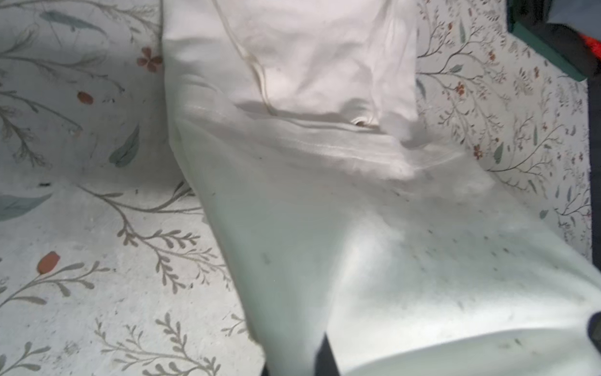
Relative to the camera, the spot at (509, 375) sits at a depth of 16.3 centimetres.
From the viewpoint of this photo, the spot at (566, 216) is 53.7 centimetres away.
The distance from the spot at (566, 216) to the spot at (186, 32) is 62.1 centimetres.
In camera coordinates, the spot at (186, 32) has a depth of 20.2 centimetres.
The depth of the spot at (349, 20) is 26.2 centimetres.
Along the camera's viewing axis, the spot at (550, 273) is 19.6 centimetres out.
Looking through the camera, the spot at (579, 340) is about 19.3 centimetres away.
